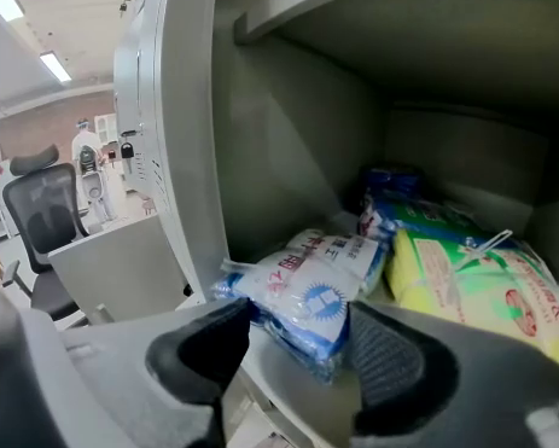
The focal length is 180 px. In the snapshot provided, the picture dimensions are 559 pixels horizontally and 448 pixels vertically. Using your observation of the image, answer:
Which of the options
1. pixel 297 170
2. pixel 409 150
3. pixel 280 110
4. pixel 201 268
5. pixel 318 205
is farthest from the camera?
pixel 409 150

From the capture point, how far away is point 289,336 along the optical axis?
96 millimetres

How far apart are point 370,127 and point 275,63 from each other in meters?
0.229

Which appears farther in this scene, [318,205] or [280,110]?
[318,205]

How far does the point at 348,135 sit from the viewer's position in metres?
0.235

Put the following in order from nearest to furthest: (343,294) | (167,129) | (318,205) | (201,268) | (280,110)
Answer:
(167,129) → (343,294) → (201,268) → (280,110) → (318,205)

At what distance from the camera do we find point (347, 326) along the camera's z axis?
9.2 cm

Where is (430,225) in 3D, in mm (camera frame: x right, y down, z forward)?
(147, 3, 145)

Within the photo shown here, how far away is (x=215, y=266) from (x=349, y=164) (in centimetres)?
23.9

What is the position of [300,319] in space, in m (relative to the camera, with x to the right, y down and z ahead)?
(0.011, 0.054, 0.097)

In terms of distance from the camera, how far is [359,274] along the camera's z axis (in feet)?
0.363

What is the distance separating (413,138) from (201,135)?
41.4cm

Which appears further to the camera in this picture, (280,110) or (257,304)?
(280,110)

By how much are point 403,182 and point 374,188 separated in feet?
0.175

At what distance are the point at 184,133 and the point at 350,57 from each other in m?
0.191

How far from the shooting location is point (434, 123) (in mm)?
264

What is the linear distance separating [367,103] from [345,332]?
32.5 centimetres

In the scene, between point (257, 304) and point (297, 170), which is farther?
point (297, 170)

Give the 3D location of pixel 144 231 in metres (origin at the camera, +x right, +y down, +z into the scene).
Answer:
(-0.300, 0.020, 0.360)

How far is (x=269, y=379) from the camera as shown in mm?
98

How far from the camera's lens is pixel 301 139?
0.576ft

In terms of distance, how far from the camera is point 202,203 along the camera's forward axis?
4.13 inches

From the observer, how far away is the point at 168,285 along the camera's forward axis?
429 millimetres
